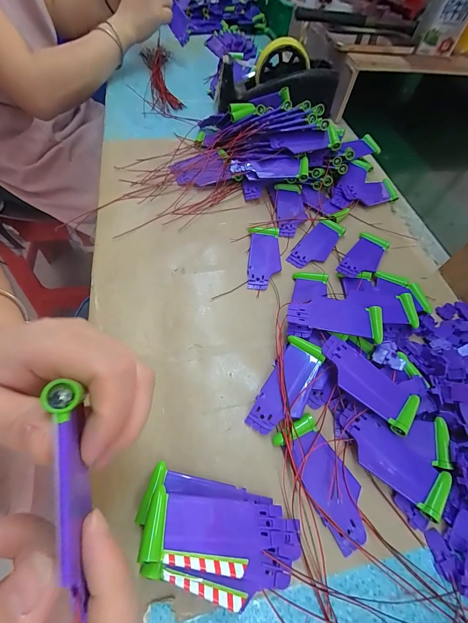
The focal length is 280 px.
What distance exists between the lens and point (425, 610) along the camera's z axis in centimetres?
18.1

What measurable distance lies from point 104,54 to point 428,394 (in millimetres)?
718

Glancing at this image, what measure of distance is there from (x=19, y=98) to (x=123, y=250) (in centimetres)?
39.0

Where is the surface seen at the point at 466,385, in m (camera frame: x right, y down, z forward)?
(0.199, 0.063, 0.235)

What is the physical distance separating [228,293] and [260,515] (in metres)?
0.196

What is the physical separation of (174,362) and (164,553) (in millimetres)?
134

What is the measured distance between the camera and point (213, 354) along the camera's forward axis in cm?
26.3

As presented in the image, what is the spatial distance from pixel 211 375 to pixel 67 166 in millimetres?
635

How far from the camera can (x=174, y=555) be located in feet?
0.521

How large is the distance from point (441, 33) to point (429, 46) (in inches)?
0.85

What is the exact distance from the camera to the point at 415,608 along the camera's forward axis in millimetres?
181

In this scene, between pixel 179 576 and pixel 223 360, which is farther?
pixel 223 360

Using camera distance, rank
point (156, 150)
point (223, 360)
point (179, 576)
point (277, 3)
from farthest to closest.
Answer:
point (277, 3) → point (156, 150) → point (223, 360) → point (179, 576)

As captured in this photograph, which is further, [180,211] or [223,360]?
[180,211]

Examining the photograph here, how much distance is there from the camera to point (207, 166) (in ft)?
1.278

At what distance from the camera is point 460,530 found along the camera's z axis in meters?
0.200

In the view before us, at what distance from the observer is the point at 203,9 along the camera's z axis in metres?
0.730

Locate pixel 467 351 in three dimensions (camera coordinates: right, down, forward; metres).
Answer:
(0.223, 0.039, 0.263)

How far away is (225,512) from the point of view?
7.21 inches

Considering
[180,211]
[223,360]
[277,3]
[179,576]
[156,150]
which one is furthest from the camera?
[277,3]

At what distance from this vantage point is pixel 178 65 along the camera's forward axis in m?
0.600

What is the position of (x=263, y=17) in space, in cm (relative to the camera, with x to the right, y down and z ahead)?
(7.5, -76.0, 71.2)
